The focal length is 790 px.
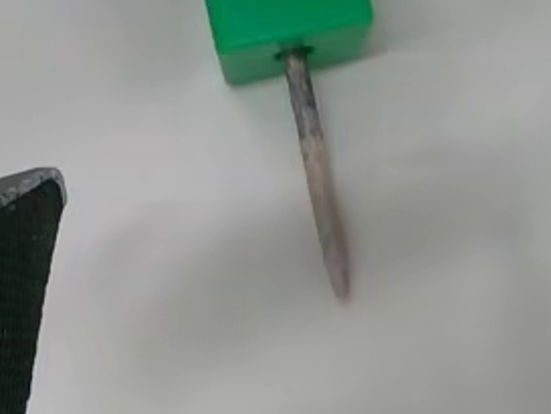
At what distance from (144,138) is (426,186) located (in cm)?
5.7

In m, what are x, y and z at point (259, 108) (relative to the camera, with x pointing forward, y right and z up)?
(0.159, -0.003, 0.020)

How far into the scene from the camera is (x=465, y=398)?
5.74 inches

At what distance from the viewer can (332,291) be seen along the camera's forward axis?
15.4 cm

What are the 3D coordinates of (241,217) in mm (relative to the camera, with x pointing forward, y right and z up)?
(156, -7, -2)

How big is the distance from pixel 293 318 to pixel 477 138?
50 mm

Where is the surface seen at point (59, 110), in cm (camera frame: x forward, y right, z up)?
(15.9, -4.4, 2.0)

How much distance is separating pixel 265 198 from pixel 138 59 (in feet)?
0.127

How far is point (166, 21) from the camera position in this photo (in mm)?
161

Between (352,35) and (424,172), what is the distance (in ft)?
0.106

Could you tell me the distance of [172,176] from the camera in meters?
0.157

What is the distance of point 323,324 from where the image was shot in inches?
6.03

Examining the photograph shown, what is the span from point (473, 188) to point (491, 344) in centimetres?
2.9

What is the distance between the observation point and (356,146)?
0.157m

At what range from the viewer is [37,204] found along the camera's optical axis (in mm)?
93

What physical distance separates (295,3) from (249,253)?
49 millimetres

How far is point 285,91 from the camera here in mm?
159

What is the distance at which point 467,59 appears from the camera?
0.520ft
